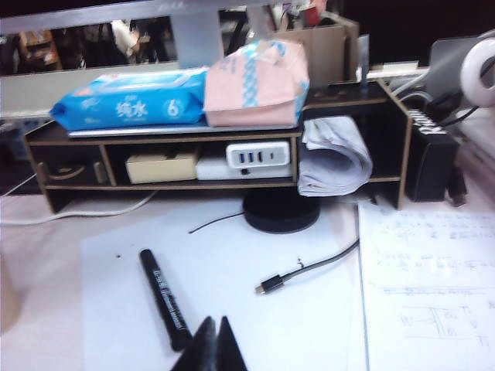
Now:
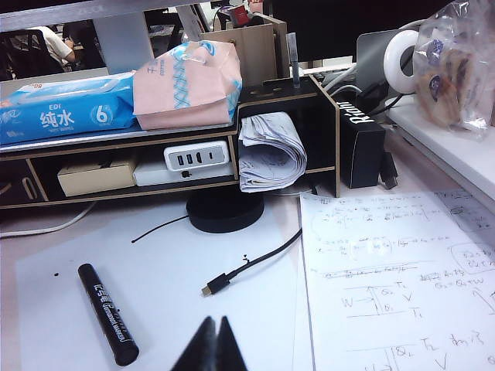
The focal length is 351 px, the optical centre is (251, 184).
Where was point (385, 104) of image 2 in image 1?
[456, 116]
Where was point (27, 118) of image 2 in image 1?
[105, 107]
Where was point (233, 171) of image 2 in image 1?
[293, 174]
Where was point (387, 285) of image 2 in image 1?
[451, 308]
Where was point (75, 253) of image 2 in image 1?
[136, 238]
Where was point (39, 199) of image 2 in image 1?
[107, 183]
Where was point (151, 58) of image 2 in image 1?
[221, 55]
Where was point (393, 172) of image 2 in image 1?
[462, 189]
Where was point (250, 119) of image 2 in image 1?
[314, 122]
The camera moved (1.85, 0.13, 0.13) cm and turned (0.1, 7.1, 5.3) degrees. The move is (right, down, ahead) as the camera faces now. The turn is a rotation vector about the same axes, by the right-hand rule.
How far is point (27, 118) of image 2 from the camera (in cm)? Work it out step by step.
Same point in image 1: (105, 107)
Lens distortion: small
With the camera's turn undone = (105, 107) rotated by (-0.1, -7.1, -5.3) degrees = (44, 120)
Shift in x = 44 − 27 = 17 px
Pixels from centre = 44 − 251 = -207 px
Depth = (focal length × move right − pixels from centre × move ahead) / shift = (351 × 1.85 − (-207) × 0.13) / 17 = (649.35 − (-26.91)) / 17 = 676.26 / 17 = 39.8 cm
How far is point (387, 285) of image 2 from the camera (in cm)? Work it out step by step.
Same point in image 1: (451, 308)
Lens distortion: small
With the camera's turn undone = (451, 308) rotated by (-0.1, -7.1, -5.3) degrees = (407, 285)
Shift in x = 407 − 387 = 20 px
Pixels from centre = 407 − 251 = 156 px
Depth = (focal length × move right − pixels from centre × move ahead) / shift = (351 × 1.85 − 156 × 0.13) / 20 = (649.35 − 20.28) / 20 = 629.07 / 20 = 31.5 cm
